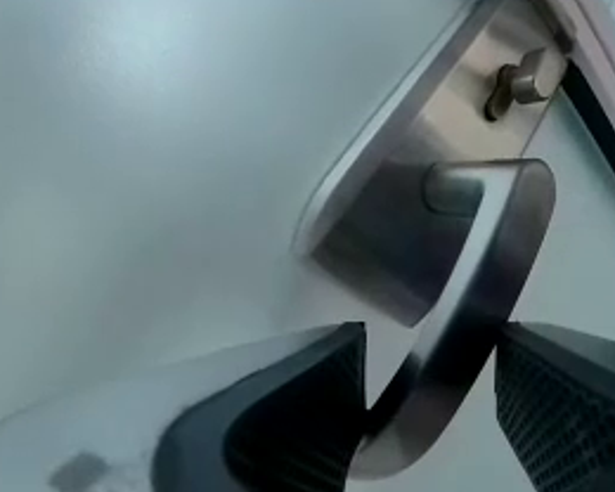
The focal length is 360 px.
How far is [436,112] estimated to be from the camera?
0.453 feet

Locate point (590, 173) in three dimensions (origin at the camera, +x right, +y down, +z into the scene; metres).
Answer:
(0.202, -0.044, 0.202)

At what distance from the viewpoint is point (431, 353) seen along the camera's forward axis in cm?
8.7

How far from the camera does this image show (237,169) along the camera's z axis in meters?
0.141

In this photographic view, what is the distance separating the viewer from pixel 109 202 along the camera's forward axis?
0.131 metres

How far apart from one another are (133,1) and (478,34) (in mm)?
146

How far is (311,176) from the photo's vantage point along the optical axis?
149 mm

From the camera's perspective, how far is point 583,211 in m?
0.208

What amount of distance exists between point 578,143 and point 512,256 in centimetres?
18.5

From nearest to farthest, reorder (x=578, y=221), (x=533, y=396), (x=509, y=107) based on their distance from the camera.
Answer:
(x=533, y=396) < (x=509, y=107) < (x=578, y=221)

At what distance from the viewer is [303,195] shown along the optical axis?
0.494ft

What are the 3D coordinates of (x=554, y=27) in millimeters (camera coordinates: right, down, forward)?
(129, -116, 136)

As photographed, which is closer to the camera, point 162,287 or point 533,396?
point 533,396

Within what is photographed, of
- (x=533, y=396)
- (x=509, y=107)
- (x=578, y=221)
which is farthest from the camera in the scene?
(x=578, y=221)

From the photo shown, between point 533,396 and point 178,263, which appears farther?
point 178,263

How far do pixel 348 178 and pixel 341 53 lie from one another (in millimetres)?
56

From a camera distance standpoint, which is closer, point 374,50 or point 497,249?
point 497,249

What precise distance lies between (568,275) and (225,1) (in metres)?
0.270

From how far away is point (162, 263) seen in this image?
0.462 feet

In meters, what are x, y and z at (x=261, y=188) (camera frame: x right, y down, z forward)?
(-0.019, -0.022, 0.145)

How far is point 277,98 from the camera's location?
5.47 inches

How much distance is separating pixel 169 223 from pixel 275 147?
4.9 centimetres
